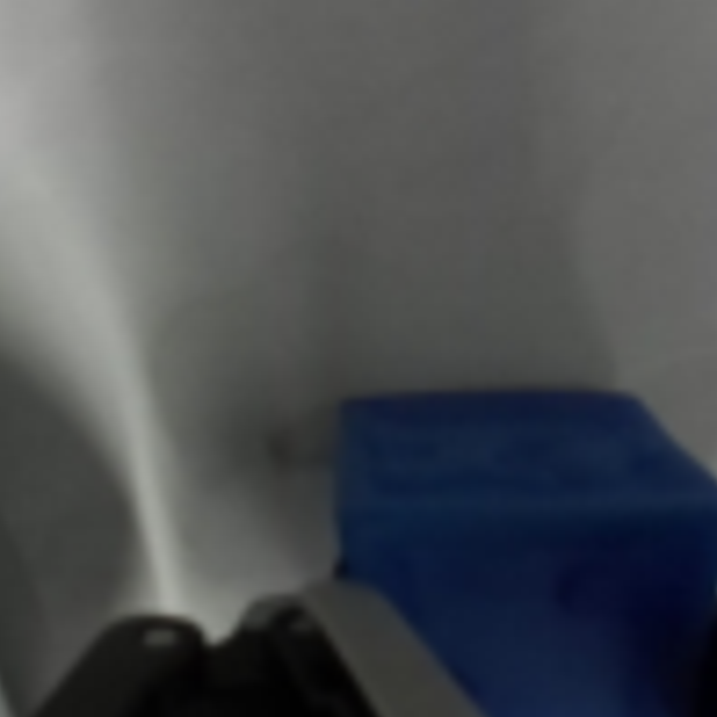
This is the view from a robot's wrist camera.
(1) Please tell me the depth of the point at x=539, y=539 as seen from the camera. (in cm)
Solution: 11.4cm
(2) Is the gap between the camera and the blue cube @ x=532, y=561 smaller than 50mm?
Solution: Nope
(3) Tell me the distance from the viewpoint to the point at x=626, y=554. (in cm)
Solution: 11.5cm
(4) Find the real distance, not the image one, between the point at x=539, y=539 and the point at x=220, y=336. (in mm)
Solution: 68mm
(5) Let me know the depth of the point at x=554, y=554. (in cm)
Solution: 11.5cm
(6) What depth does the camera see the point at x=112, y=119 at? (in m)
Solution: 0.146m
